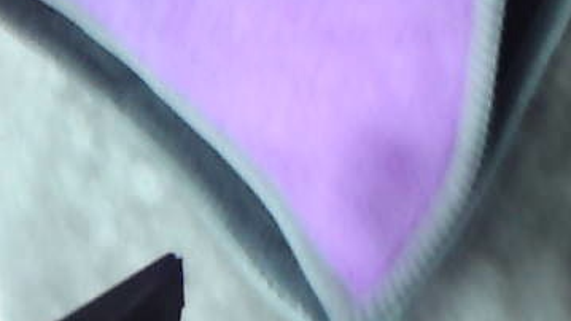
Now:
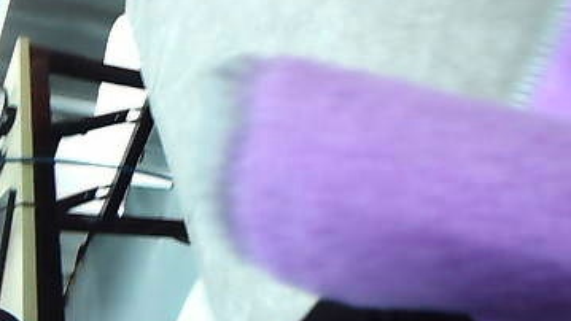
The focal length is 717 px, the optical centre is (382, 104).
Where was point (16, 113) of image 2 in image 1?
out of view
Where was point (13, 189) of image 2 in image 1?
out of view
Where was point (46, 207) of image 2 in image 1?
out of view
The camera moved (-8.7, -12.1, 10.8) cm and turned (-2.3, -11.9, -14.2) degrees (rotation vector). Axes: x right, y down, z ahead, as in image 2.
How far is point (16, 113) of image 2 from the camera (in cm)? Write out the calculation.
In image 1: out of view, so can't triangulate
Estimated depth: about 112.7 cm
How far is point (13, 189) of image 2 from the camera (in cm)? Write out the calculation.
In image 1: out of view, so can't triangulate
Estimated depth: about 98.8 cm
